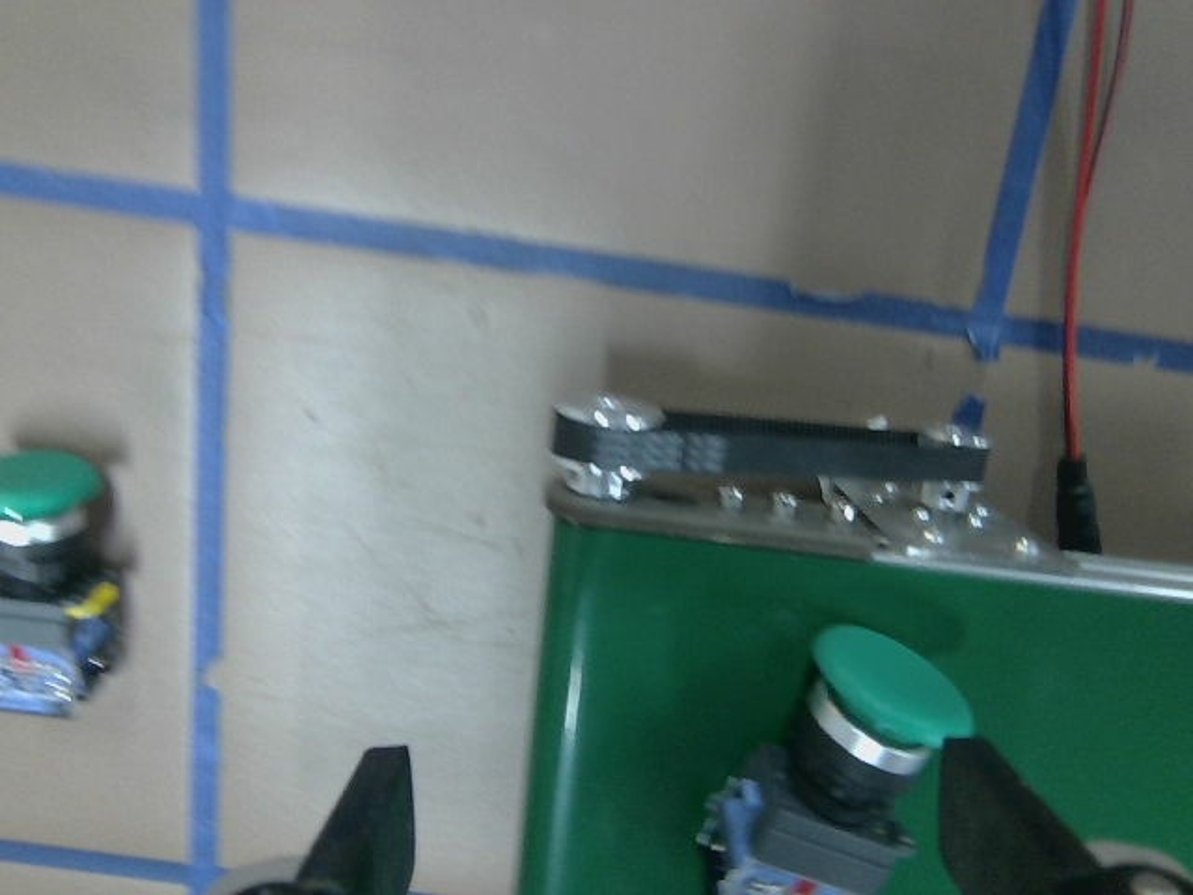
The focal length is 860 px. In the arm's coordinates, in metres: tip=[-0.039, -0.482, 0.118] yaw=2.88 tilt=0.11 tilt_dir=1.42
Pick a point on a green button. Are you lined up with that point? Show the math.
Green button: pixel (888, 688)
Going straight down, the gripper lands at: (649, 631)
Offset right in the picture ≈ 0.055 m
Offset up in the picture ≈ -0.010 m
Picture right, in the arm's axes = (cos(yaw), sin(yaw)) = (cos(2.88), sin(2.88)) = (-0.966, 0.259)
Picture up, in the arm's axes = (-sin(yaw), cos(yaw)) = (-0.259, -0.966)
Move = offset right · picture right + offset up · picture up = 0.055 · (-0.966, 0.259) + (-0.010) · (-0.259, -0.966) = (-0.051, 0.024) m
Target = tip + move = (-0.039, -0.482) + (-0.051, 0.024) = (-0.090, -0.458) m
Length of the move = √((-0.051)² + 0.024²) = 0.056 m
Lined up (within 0.02 m)? 0.056 ≥ 0.02, so no
